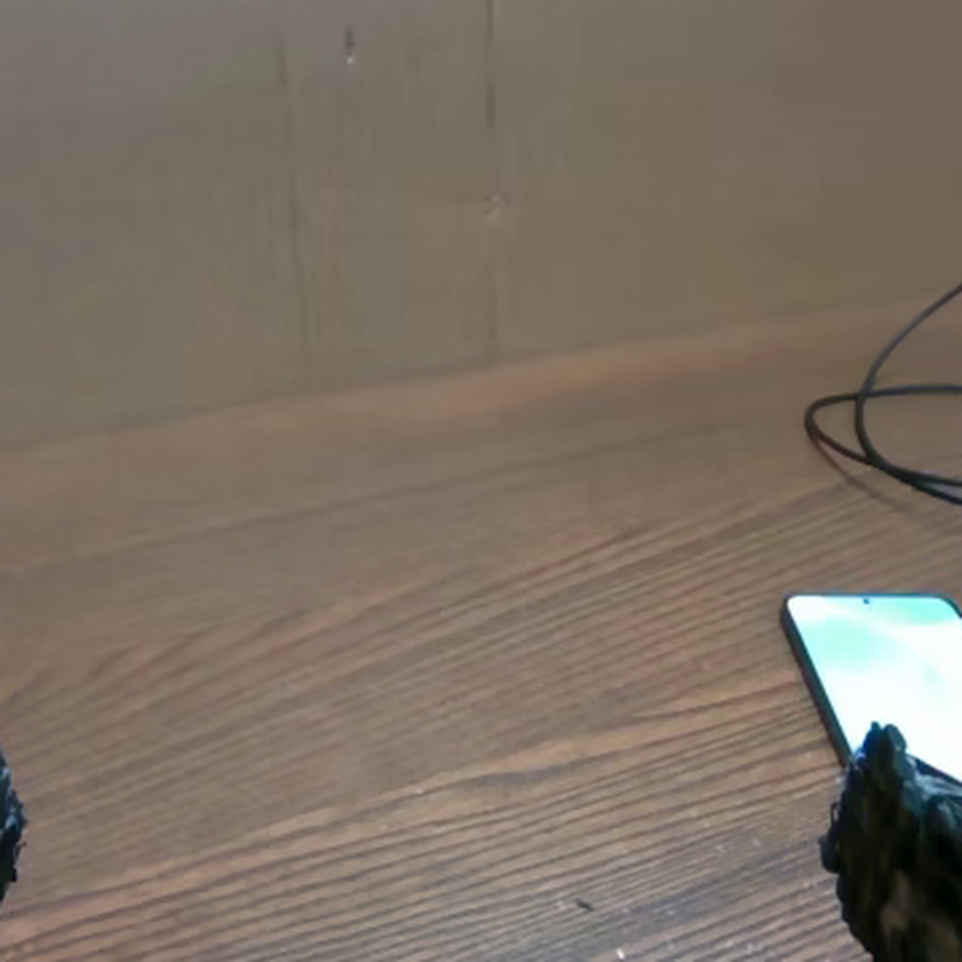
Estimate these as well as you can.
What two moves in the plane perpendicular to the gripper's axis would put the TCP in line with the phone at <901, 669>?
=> Right by 0.185 meters, then down by 0.148 meters.
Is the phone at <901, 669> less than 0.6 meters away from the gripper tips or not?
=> Yes.
